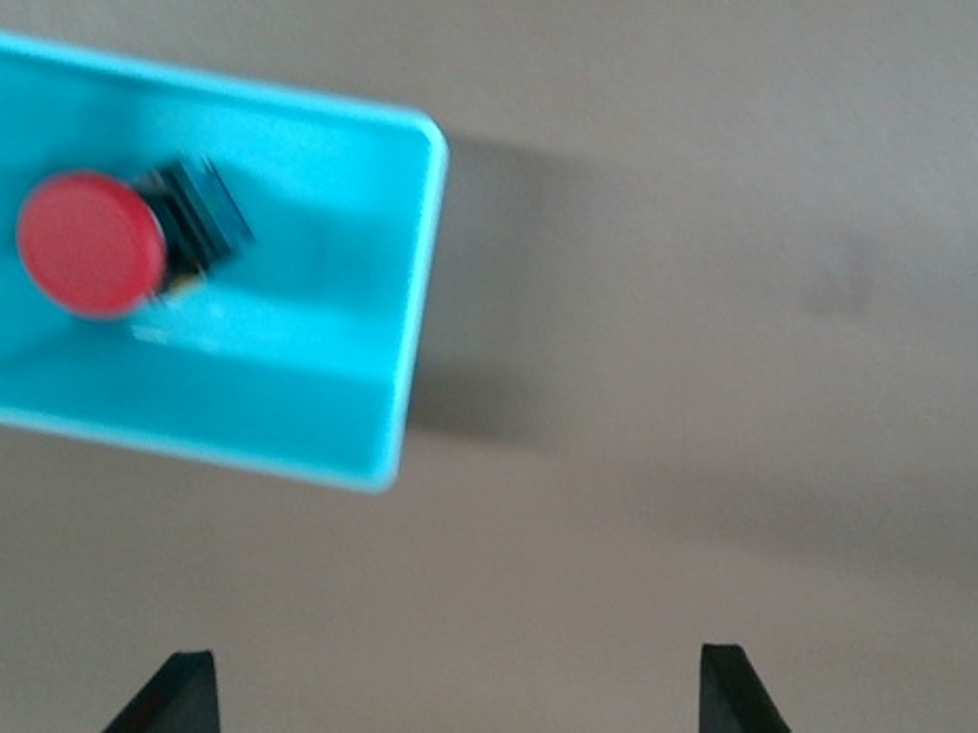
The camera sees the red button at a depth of 22 cm.
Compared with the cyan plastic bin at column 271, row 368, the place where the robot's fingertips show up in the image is lower.
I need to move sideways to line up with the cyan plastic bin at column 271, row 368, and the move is 8 cm to the left.
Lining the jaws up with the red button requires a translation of 10 cm to the left and 9 cm up.
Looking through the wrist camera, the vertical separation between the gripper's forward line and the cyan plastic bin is 5 cm up.
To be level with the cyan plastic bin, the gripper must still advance 15 cm.
